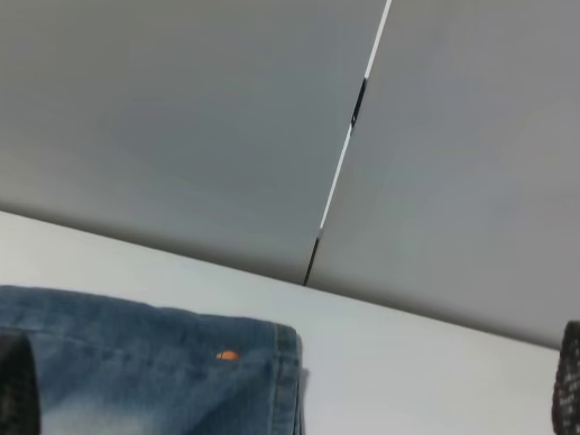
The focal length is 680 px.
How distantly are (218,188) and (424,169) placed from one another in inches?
6.70

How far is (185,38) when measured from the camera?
480mm

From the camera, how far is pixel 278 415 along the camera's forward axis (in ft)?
1.73

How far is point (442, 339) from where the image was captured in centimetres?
60.8

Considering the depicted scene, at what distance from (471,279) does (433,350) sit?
2.75 inches

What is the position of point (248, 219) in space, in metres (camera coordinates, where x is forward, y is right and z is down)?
(0.592, -0.036, 0.001)

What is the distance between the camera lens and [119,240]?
62.4 cm

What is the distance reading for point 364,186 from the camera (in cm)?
55.4

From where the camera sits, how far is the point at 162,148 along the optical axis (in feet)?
1.81

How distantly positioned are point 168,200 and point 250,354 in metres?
0.15

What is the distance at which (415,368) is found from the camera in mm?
585

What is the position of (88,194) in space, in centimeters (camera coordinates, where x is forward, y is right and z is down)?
(59.6, -17.7, -2.0)

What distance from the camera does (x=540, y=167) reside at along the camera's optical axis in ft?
1.70

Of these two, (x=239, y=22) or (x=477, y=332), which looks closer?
(x=239, y=22)

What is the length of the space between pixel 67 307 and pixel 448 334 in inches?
12.82

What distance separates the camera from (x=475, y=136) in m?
0.51

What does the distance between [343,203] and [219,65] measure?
0.16 m

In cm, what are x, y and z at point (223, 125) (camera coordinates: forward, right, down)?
(52.7, -5.1, -7.2)

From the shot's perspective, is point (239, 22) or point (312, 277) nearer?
point (239, 22)

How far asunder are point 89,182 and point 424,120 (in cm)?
28.7
